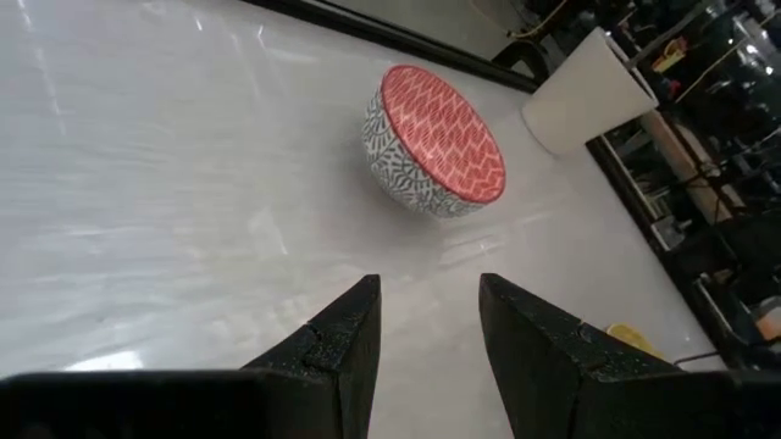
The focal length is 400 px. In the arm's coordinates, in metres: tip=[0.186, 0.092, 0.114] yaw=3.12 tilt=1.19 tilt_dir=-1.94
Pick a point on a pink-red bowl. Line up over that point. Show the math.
Pink-red bowl: pixel (436, 145)
Going straight down, the gripper lands at: (248, 396)
Error right in the image ≈ 0.097 m
Error up in the image ≈ 0.218 m
Image right, in the arm's axes = (cos(yaw), sin(yaw)) = (cos(3.12), sin(3.12)) = (-1.000, 0.022)
Image up, in the arm's axes = (-sin(yaw), cos(yaw)) = (-0.022, -1.000)
Move = error right × image right + error up × image up = 0.097 × (-1.000, 0.022) + 0.218 × (-0.022, -1.000) = (-0.102, -0.216) m
Goal = tip + move = (0.186, 0.092) + (-0.102, -0.216) = (0.084, -0.124) m
Distance to move = √((-0.102)² + (-0.216)²) = 0.239 m
Lined up already (within 0.02 m)? 0.239 ≥ 0.02, so no
